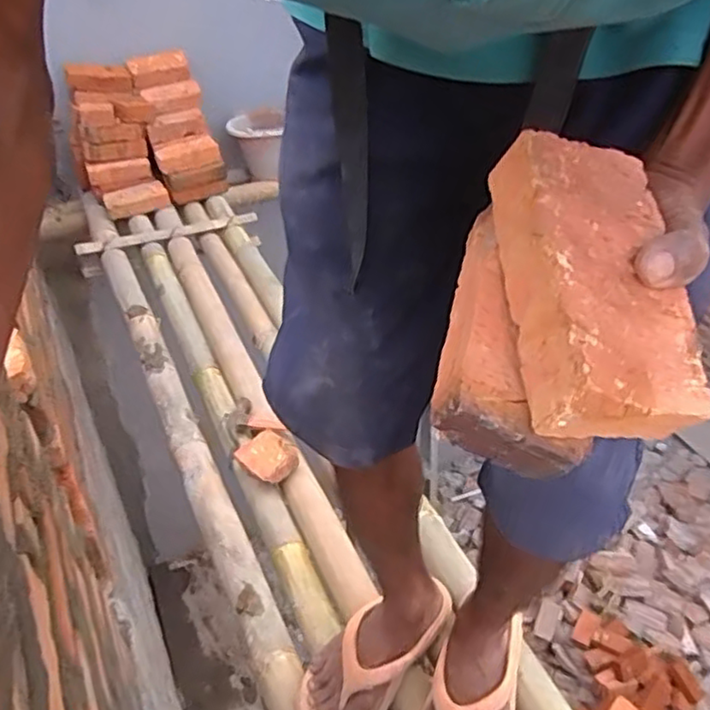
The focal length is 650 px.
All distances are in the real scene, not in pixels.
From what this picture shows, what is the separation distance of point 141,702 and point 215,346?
74.34 inches

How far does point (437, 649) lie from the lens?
905 millimetres

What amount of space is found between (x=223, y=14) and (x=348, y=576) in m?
1.522

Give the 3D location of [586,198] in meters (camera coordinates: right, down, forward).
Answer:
(0.123, -0.083, 0.345)

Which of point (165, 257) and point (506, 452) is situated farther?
point (165, 257)

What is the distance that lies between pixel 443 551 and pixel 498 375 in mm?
676

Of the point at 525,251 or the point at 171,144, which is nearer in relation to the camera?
the point at 525,251

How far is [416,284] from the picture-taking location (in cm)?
54.7

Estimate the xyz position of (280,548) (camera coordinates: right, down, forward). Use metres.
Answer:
(-0.115, 0.298, 1.000)

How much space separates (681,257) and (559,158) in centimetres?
8.0

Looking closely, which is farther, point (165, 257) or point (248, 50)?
point (248, 50)

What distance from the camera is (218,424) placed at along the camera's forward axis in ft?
3.911

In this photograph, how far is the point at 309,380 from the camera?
58.0 cm

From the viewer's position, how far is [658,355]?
31.8cm

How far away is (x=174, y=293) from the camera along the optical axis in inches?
57.20

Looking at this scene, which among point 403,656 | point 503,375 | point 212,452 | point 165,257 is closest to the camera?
point 503,375

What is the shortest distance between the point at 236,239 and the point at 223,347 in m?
0.384

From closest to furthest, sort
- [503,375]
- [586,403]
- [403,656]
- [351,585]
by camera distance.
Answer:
1. [586,403]
2. [503,375]
3. [403,656]
4. [351,585]

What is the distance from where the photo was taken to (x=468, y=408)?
325 mm

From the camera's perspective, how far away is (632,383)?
304 millimetres

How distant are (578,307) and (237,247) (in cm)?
134.1

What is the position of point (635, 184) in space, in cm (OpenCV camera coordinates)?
(15.7, -9.6, 36.6)

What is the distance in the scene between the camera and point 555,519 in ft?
1.711
